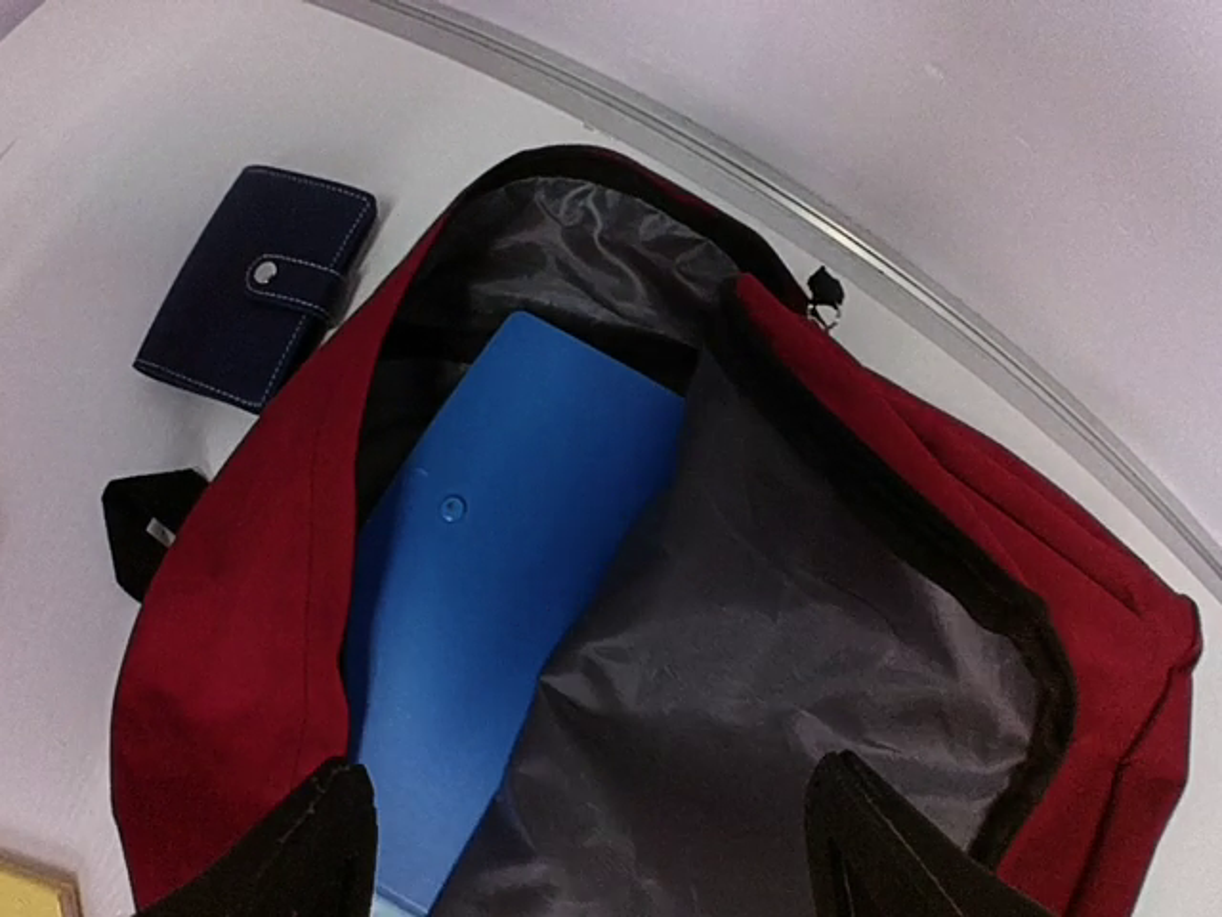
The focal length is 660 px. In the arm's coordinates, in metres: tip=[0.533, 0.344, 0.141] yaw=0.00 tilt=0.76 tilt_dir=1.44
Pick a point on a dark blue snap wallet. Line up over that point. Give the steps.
Dark blue snap wallet: pixel (258, 287)
Where the gripper would land: (556, 711)
Gap right in the picture ≈ -0.125 m
Gap up in the picture ≈ 0.156 m
Picture right, in the arm's axes = (cos(yaw), sin(yaw)) = (cos(0.00), sin(0.00)) = (1.000, 0.000)
Picture up, in the arm's axes = (-sin(yaw), cos(yaw)) = (0.000, 1.000)
Move = gap right · picture right + gap up · picture up = -0.125 · (1.000, 0.000) + 0.156 · (0.000, 1.000) = (-0.125, 0.156) m
Target = tip + move = (0.533, 0.344) + (-0.125, 0.156) = (0.408, 0.500) m
Distance to move = √((-0.125)² + 0.156²) = 0.200 m
Lined up before moving (within 0.02 m)? 0.200 ≥ 0.02, so no
